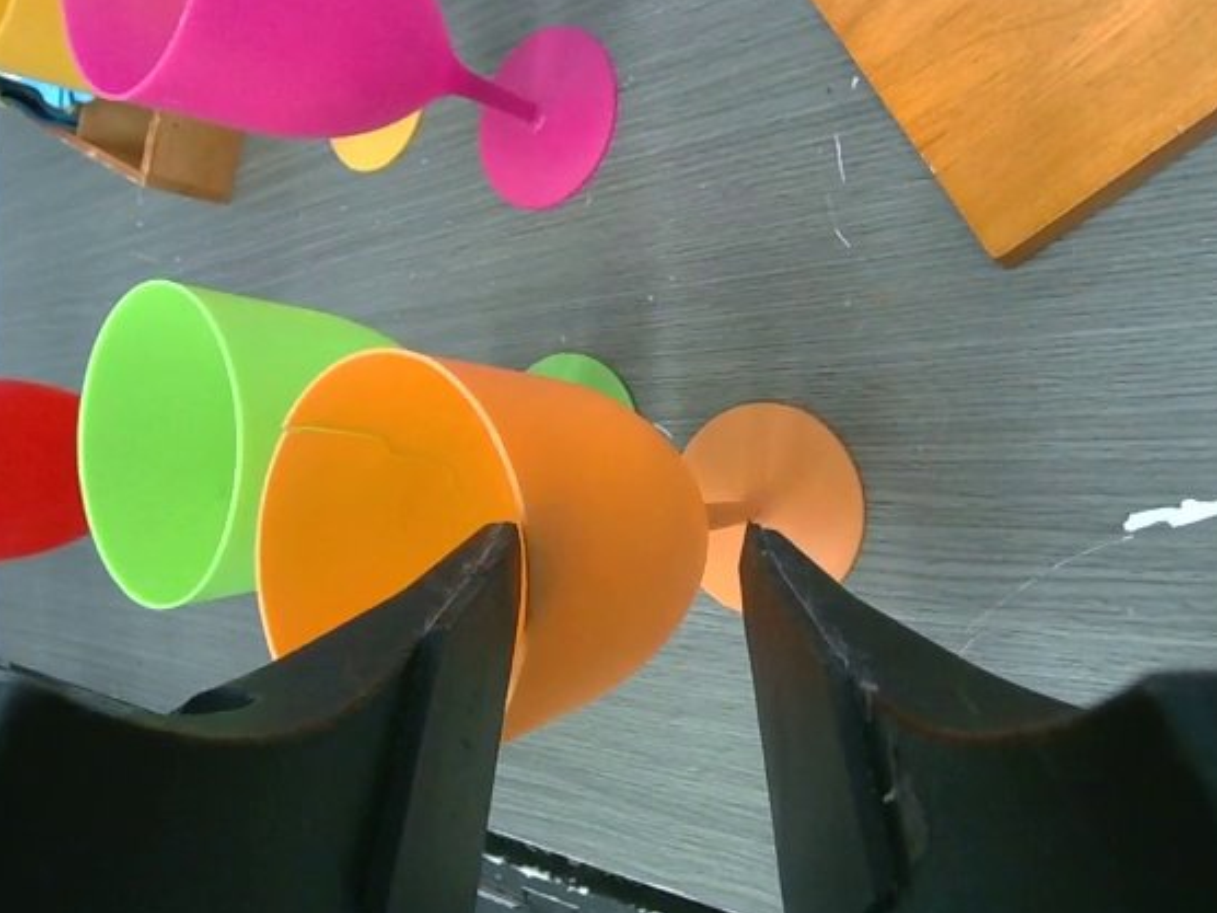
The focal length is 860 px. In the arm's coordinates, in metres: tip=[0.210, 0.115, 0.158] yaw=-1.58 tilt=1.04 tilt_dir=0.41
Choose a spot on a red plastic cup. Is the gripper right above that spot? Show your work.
Red plastic cup: pixel (18, 504)
Where the gripper would land: (905, 512)
Gap right in the image ≈ -0.317 m
Gap up in the image ≈ -0.001 m
Image right, in the arm's axes = (cos(yaw), sin(yaw)) = (cos(-1.58), sin(-1.58)) = (-0.009, -1.000)
Image up, in the arm's axes = (-sin(yaw), cos(yaw)) = (1.000, -0.009)
Move = gap right × image right + gap up × image up = -0.317 × (-0.009, -1.000) + (-0.001) × (1.000, -0.009) = (0.002, 0.317) m
Goal = tip + move = (0.210, 0.115) + (0.002, 0.317) = (0.212, 0.432) m
Distance to move = √(0.002² + 0.317²) = 0.317 m
Lined up (within 0.02 m)? 0.317 ≥ 0.02, so no
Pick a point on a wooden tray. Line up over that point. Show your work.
Wooden tray: pixel (1049, 49)
Where the gripper would land: (905, 512)
Gap right in the image ≈ 0.048 m
Gap up in the image ≈ 0.127 m
Image right, in the arm's axes = (cos(yaw), sin(yaw)) = (cos(-1.58), sin(-1.58)) = (-0.009, -1.000)
Image up, in the arm's axes = (-sin(yaw), cos(yaw)) = (1.000, -0.009)
Move = gap right × image right + gap up × image up = 0.048 × (-0.009, -1.000) + 0.127 × (1.000, -0.009) = (0.127, -0.049) m
Goal = tip + move = (0.210, 0.115) + (0.127, -0.049) = (0.337, 0.066) m
Distance to move = √(0.127² + (-0.049)²) = 0.136 m
Lined up to begin with (within 0.02 m)? 0.136 ≥ 0.02, so no
